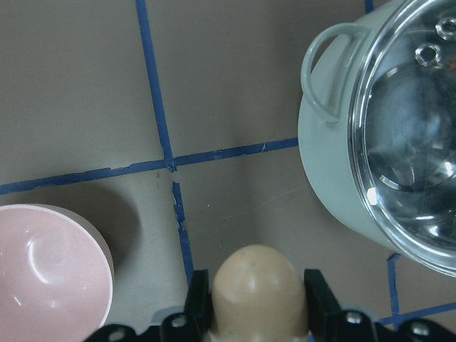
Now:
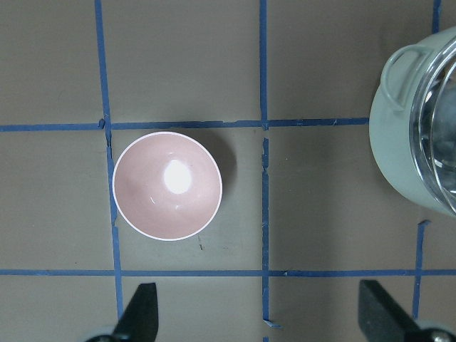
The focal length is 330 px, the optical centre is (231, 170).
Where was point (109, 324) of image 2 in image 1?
out of view
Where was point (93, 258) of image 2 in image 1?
out of view
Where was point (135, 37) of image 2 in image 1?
out of view
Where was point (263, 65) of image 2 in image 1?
[155, 85]
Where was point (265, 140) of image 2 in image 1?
[174, 184]
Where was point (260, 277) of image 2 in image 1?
out of view
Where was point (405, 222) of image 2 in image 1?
[371, 261]
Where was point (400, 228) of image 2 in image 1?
[366, 269]
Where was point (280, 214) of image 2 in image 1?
[212, 280]
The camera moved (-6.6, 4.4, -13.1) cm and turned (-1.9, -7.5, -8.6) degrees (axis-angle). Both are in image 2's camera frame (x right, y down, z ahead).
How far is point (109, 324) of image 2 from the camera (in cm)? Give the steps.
In image 1: out of view, so can't triangulate
Estimated depth ≈ 55.4 cm
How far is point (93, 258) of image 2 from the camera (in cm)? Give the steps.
In image 1: out of view, so can't triangulate
Estimated depth ≈ 53.5 cm
